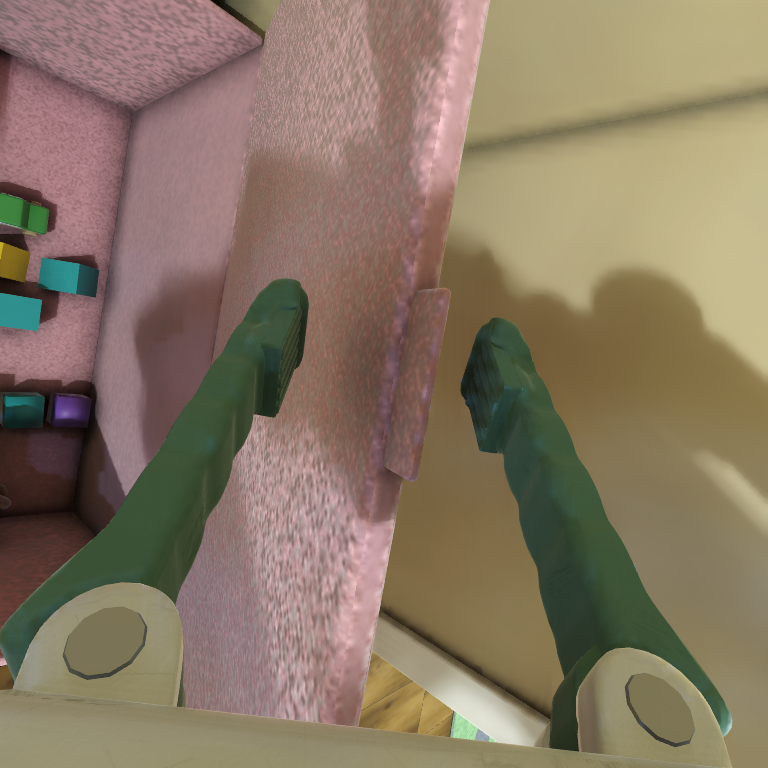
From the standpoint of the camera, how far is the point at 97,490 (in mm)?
677

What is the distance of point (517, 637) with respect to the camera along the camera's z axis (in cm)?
61.4

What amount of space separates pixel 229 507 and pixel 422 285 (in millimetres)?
239

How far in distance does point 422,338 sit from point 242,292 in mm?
282

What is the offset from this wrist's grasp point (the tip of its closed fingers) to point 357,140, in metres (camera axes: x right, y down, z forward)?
(-0.013, -0.092, 0.040)

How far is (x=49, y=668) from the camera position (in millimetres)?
60

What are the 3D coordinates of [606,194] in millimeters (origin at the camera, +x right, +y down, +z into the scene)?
(264, -225, 588)

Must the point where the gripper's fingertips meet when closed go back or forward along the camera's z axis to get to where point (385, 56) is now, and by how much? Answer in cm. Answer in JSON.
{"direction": "forward", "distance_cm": 2.5}

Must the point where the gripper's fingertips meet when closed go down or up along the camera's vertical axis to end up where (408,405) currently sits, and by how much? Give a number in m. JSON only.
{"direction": "down", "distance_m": 0.021}

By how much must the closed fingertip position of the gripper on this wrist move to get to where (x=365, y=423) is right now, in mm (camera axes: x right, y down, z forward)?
(-8, 28, -5)

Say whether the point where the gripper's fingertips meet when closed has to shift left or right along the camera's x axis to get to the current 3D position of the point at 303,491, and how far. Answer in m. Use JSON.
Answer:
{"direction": "left", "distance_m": 0.037}

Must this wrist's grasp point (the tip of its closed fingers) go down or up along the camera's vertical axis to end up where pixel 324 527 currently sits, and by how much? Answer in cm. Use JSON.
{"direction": "down", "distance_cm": 7.0}

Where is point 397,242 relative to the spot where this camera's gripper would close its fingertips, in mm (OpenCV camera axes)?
(3, -34, -7)

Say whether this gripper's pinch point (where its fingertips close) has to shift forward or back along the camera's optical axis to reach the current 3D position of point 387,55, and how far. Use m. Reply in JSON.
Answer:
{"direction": "forward", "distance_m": 0.023}

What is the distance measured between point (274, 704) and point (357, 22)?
0.313m

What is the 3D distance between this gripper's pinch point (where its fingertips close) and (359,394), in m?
0.021

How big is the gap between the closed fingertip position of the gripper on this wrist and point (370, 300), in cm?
1.8

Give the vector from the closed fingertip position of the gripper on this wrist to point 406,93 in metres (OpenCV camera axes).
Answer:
(0.007, -0.090, 0.003)

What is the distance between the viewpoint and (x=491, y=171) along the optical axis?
697 millimetres

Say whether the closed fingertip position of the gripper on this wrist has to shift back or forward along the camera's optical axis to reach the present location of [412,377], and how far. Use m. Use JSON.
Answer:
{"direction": "back", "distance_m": 0.020}
